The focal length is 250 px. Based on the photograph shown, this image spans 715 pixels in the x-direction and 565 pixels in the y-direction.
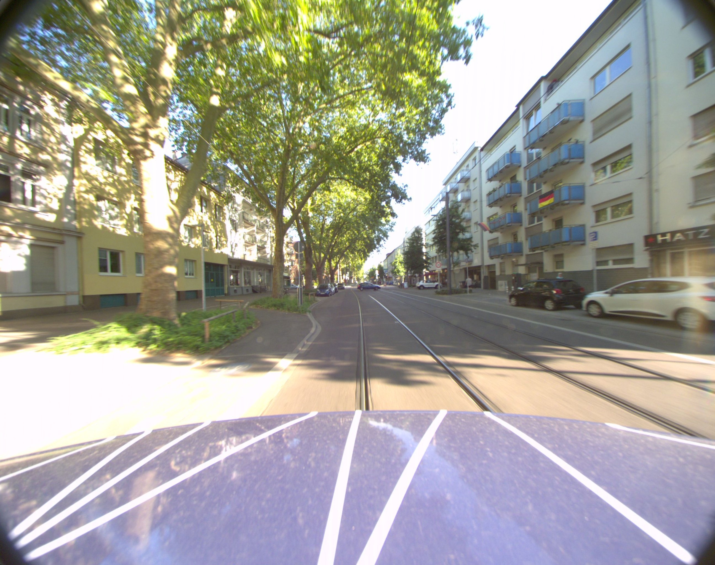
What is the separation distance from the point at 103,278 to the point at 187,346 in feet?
52.0

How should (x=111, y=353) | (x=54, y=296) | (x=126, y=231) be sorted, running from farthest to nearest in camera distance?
(x=126, y=231) → (x=54, y=296) → (x=111, y=353)

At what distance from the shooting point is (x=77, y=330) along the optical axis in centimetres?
994

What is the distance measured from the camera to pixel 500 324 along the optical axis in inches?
377

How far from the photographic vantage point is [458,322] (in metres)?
9.98

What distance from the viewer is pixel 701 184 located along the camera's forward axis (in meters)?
11.1

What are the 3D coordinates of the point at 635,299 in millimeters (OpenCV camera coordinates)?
(8775, 440, 7952)

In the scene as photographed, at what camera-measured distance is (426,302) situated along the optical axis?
18.9 meters

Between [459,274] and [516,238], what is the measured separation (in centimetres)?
1376

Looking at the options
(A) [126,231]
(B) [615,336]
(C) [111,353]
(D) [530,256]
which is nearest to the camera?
(C) [111,353]

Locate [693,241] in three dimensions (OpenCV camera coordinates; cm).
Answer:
(1468, -192, 1100)

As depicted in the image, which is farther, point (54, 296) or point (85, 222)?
point (85, 222)

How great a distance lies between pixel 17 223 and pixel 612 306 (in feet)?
85.8

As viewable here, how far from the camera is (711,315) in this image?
20.8ft

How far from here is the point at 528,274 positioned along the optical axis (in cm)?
2301

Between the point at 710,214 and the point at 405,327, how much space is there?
14.2 m

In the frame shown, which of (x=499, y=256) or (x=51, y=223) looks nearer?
(x=51, y=223)

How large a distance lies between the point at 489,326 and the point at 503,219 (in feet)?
62.7

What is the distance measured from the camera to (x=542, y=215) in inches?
753

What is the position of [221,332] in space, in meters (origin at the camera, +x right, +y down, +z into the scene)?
(-3.88, 1.34, 7.11)

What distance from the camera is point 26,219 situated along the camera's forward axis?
12.7 meters

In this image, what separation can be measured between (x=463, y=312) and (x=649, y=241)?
9799mm

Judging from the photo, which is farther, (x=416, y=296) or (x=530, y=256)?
(x=416, y=296)
